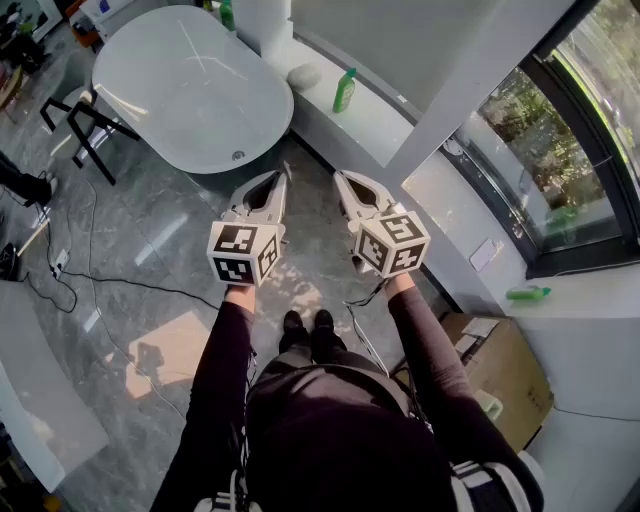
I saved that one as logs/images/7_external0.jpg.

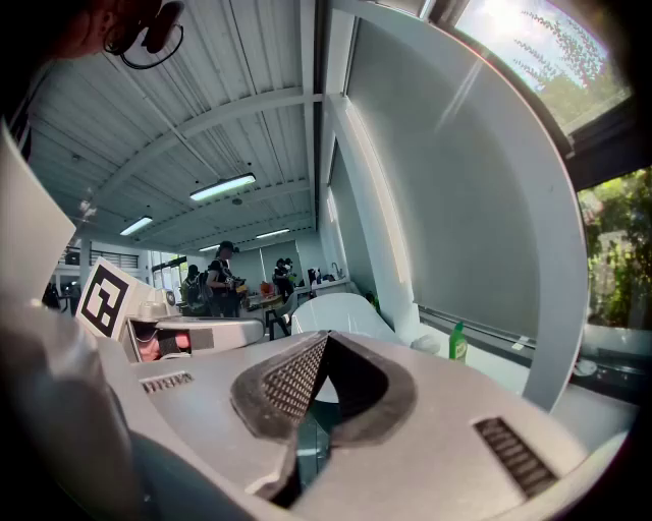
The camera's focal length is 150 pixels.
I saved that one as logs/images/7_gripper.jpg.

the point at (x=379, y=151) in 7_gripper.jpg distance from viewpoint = 92.2 centimetres.
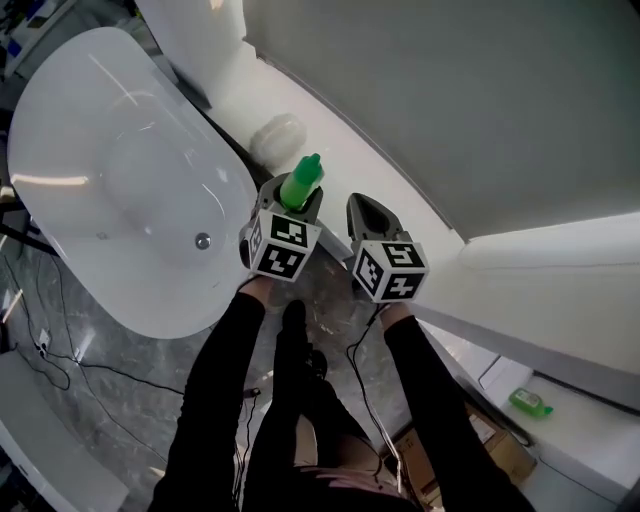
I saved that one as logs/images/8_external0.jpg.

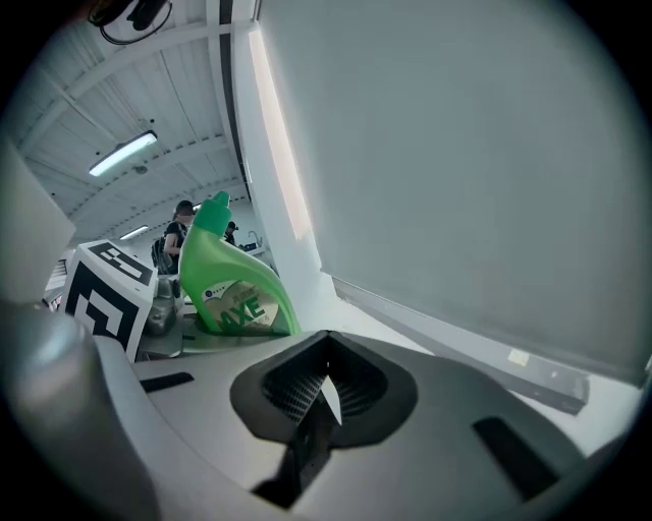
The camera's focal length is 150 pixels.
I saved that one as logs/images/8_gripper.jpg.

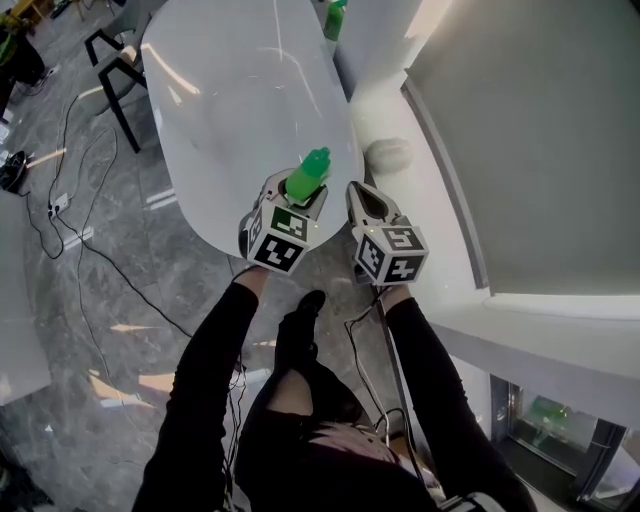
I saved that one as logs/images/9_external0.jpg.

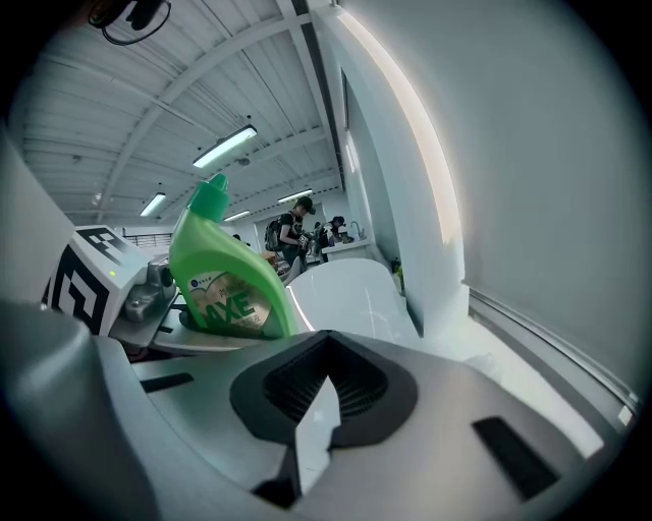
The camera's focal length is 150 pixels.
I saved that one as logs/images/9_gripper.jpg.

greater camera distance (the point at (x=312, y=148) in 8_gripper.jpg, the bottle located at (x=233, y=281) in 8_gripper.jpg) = The point at (x=312, y=148) in 8_gripper.jpg.
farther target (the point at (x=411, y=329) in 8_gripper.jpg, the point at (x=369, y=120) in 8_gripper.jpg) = The point at (x=411, y=329) in 8_gripper.jpg.
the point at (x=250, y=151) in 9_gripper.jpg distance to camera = 243.4 centimetres.
